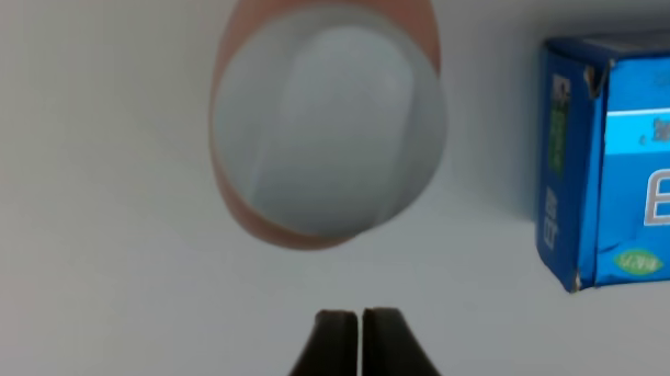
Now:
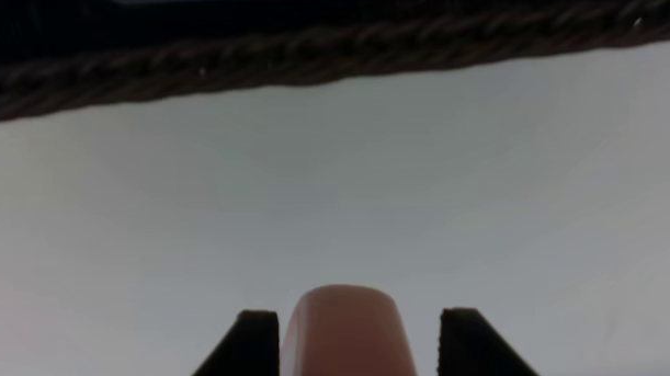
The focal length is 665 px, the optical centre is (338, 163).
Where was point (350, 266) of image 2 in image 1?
out of view
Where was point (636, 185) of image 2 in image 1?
out of view
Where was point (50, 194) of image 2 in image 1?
out of view
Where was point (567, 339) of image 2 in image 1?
out of view
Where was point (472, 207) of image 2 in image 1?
out of view
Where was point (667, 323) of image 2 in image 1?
out of view
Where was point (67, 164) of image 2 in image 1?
out of view
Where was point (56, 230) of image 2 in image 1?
out of view
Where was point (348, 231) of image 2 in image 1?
out of view
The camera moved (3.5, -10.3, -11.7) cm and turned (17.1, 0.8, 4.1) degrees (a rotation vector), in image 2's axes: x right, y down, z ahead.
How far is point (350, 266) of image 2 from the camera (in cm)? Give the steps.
Same point in image 1: out of view, so can't triangulate
Depth ≈ 31.2 cm
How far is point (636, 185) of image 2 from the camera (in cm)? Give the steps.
Same point in image 1: out of view, so can't triangulate
Depth ≈ 32.1 cm
